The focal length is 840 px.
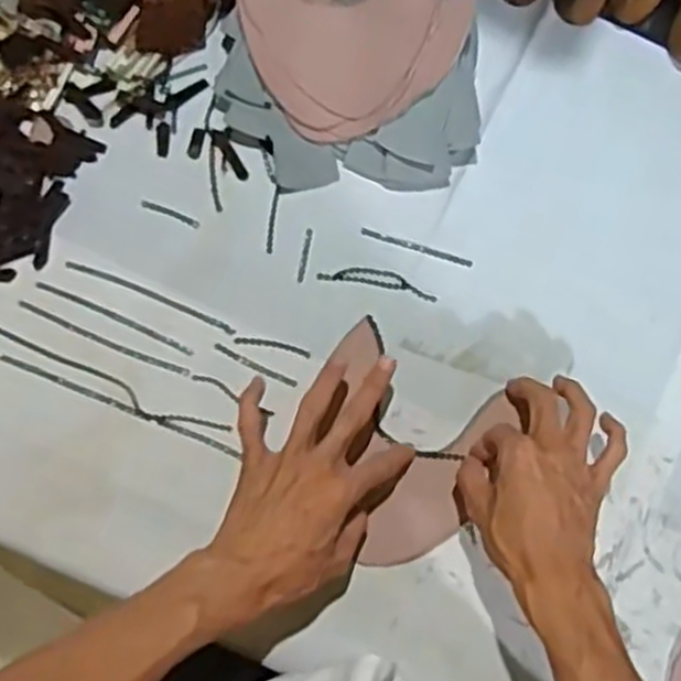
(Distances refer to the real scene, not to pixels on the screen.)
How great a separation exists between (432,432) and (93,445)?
0.853 ft

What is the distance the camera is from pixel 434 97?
25.56 inches

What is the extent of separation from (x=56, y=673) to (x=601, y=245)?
1.570 feet

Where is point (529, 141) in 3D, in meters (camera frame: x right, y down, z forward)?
(0.160, -0.168, 0.680)

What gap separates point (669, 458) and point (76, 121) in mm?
555

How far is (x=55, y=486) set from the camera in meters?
0.69

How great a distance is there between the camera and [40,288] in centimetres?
70.9

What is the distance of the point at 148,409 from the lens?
68.4 centimetres

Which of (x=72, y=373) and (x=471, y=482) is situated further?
(x=72, y=373)

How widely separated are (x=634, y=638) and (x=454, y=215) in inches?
13.98

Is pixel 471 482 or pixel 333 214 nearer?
pixel 471 482

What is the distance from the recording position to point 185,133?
71.6 cm

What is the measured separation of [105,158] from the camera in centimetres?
72.2

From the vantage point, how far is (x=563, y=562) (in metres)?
0.52

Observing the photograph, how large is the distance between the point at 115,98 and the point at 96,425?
269 mm

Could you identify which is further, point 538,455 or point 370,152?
point 370,152

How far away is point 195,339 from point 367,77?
0.25 meters

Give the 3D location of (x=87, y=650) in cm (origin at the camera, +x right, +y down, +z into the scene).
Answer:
(-12.6, 15.7, 46.8)

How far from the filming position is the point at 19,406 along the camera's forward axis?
2.298ft

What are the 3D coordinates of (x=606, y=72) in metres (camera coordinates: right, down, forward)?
(0.229, -0.231, 0.682)

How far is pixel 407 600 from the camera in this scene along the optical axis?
650mm
